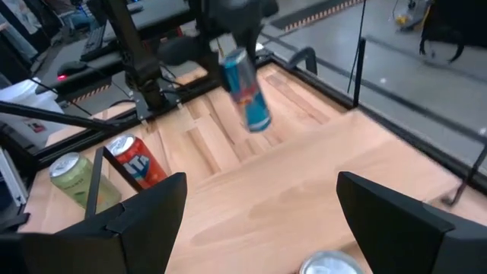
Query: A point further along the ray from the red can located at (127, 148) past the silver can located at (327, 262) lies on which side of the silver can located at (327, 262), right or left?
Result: right
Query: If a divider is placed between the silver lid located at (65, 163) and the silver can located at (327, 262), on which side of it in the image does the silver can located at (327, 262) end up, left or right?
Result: right
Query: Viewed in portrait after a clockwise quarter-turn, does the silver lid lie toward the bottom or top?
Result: top
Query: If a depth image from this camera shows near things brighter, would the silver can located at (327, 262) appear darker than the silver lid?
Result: no
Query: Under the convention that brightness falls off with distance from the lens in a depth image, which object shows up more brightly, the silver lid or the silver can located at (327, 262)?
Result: the silver can
